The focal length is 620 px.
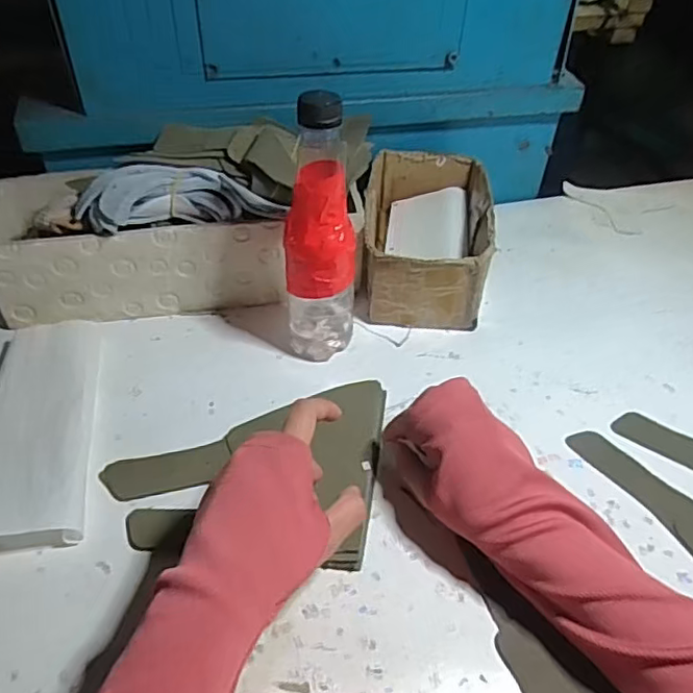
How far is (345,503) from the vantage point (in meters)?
0.37

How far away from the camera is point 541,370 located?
1.748 feet

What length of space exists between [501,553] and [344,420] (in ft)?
0.52

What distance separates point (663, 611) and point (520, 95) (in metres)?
0.50

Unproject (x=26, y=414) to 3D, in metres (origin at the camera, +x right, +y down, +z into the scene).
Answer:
(-0.240, 0.051, 0.467)

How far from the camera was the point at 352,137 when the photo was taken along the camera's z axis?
574mm

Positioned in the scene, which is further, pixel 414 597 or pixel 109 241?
pixel 109 241

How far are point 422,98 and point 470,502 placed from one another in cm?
40.9

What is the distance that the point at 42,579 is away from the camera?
398 mm

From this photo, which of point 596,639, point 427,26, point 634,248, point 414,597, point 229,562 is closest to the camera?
point 229,562

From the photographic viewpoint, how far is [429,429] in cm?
40.0

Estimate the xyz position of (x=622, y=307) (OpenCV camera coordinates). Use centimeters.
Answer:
(26.0, -3.6, 58.5)

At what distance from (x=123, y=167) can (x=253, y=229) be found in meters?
0.12

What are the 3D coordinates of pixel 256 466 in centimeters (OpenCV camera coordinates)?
(-5.0, 6.7, 34.6)

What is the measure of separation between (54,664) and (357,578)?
0.608 ft

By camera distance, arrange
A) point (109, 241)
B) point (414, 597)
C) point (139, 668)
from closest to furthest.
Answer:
point (139, 668) < point (414, 597) < point (109, 241)

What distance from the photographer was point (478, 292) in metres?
0.54

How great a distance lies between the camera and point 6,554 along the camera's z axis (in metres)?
0.41

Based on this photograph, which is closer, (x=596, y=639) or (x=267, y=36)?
(x=596, y=639)

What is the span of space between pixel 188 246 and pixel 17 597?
29.3 centimetres

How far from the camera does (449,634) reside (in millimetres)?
379

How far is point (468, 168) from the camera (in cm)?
64.7

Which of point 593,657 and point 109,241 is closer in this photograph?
point 593,657
